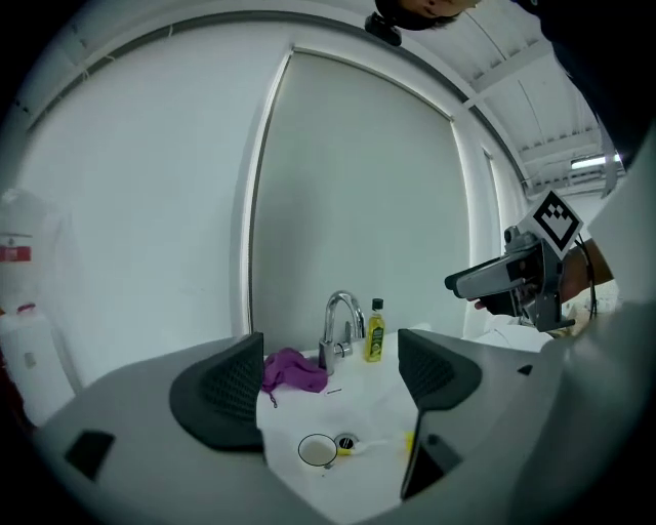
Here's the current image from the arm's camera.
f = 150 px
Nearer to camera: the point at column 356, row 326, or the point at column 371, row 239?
the point at column 356, row 326
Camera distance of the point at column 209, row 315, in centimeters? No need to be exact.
34 centimeters
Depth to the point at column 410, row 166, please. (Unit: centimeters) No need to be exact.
71 centimeters
